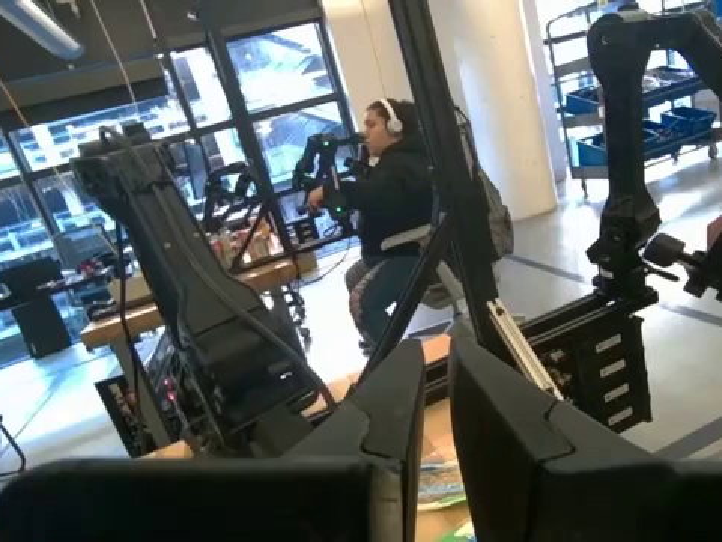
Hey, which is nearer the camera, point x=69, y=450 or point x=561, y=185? point x=69, y=450
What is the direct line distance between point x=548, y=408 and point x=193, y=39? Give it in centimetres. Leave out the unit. 486
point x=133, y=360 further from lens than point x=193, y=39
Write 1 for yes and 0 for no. 0
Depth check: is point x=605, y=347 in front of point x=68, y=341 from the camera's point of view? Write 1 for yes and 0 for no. 1
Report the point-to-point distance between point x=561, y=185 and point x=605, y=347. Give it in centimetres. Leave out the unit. 427
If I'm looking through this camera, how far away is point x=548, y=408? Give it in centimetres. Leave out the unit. 7
